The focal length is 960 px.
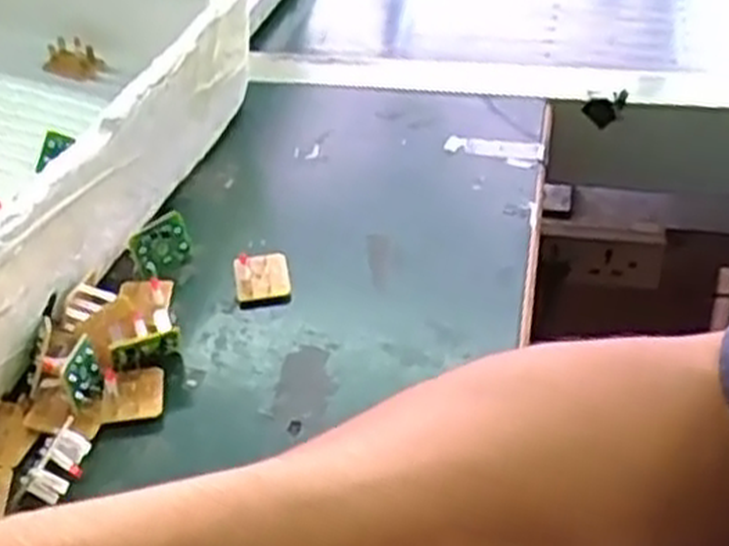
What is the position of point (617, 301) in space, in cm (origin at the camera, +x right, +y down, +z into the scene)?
(22.8, 2.6, 87.6)

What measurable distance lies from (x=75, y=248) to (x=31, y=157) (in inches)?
3.97

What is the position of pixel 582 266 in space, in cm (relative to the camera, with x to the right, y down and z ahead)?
(19.2, -0.5, 85.4)

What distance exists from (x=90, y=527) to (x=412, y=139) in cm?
38.6

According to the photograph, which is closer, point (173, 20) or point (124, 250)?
point (124, 250)

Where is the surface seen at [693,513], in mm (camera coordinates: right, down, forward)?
(95, 70, 281)

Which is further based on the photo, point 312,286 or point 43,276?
point 312,286

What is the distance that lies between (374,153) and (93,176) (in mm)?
179

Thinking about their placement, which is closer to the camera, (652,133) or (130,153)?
(130,153)

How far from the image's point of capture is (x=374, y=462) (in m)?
0.23

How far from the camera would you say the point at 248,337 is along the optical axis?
0.42 metres

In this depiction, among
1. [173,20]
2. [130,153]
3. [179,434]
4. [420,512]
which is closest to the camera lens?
[420,512]

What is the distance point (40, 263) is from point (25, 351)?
3.7 centimetres

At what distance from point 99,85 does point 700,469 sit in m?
0.40

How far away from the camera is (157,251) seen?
45.2 cm

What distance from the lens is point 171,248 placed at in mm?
458

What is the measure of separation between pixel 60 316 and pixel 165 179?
111 millimetres

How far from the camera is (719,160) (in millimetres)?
568

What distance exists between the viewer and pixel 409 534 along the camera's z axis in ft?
0.76

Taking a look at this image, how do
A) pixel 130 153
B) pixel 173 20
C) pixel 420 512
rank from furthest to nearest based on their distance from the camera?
1. pixel 173 20
2. pixel 130 153
3. pixel 420 512

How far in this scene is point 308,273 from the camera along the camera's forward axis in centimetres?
47.3

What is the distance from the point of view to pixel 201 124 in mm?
511

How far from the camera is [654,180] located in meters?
0.58
